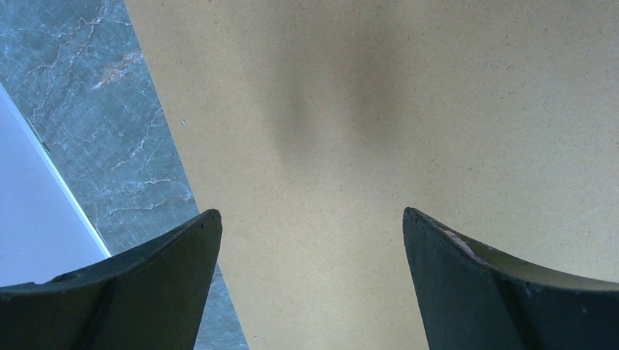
From the look of it, the surface at (37, 87) is 24 centimeters from the camera.
From the look of it, the surface at (350, 83) is 18 centimeters from the camera.
From the look of it, the surface at (504, 317) is 7 centimeters from the camera.
From the look of it, the surface at (604, 59) is 14 centimeters from the camera.
From the look of it, the surface at (304, 141) is 20 centimeters from the camera.
